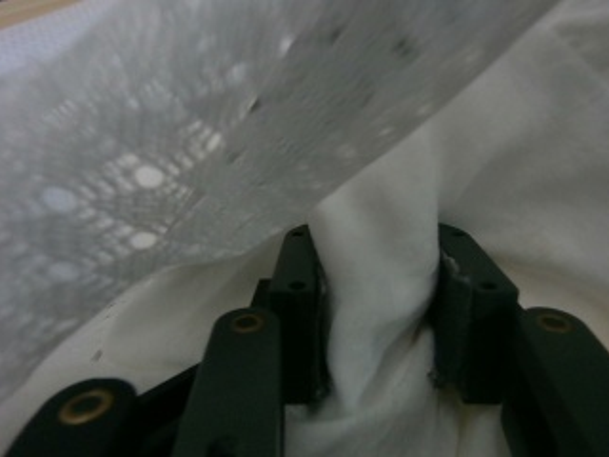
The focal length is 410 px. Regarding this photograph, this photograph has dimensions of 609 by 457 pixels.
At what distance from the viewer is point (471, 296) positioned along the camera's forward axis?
72 millimetres

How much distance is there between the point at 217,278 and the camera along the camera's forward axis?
0.379 ft

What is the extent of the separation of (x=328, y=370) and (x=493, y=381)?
3.2 centimetres

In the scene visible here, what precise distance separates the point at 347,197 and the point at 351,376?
0.038 metres

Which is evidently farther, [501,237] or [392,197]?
[501,237]

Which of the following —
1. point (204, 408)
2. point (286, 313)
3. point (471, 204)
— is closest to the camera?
point (204, 408)

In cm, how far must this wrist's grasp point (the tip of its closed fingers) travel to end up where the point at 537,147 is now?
5.7

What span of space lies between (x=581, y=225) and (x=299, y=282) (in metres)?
0.088

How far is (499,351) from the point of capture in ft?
0.236

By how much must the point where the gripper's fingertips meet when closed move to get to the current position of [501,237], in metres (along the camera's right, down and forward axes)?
(0.037, -0.005, 0.002)

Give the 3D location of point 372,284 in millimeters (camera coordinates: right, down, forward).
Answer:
(14, 12, 85)

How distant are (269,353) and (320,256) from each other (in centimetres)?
3.1

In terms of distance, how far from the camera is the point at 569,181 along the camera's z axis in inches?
4.44

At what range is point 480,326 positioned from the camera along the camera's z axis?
0.235ft

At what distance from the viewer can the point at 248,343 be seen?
0.065 m

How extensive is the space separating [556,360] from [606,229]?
0.250ft

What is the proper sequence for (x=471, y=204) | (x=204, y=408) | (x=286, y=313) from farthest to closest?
(x=471, y=204), (x=286, y=313), (x=204, y=408)

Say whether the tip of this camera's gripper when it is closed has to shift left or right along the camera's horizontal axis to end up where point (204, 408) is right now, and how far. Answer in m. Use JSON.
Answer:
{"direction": "left", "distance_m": 0.032}

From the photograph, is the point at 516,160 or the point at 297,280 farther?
the point at 516,160

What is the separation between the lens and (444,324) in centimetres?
8.2

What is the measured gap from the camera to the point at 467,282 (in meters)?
0.074

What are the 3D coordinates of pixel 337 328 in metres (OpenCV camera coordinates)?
(0.007, 0.020, 0.083)

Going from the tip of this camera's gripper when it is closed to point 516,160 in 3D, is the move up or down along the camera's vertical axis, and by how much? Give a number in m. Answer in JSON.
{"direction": "up", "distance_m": 0.027}

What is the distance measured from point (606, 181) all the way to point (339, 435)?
0.101m

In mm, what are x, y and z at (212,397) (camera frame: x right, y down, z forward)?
(-12, 22, 55)

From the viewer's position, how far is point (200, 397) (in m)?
0.055

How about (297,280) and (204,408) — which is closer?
(204,408)
